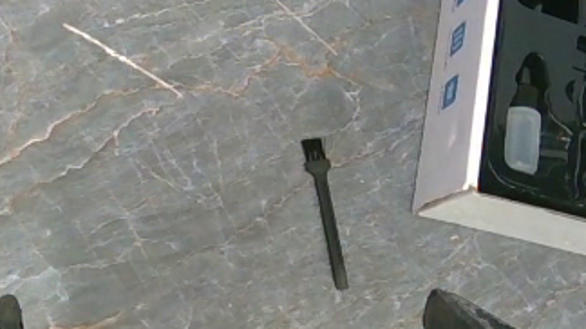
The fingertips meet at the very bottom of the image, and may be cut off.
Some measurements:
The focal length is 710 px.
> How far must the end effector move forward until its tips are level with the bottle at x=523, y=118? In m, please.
Roughly 0.176 meters.
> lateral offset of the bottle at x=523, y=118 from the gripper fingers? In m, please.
0.143 meters right or so.
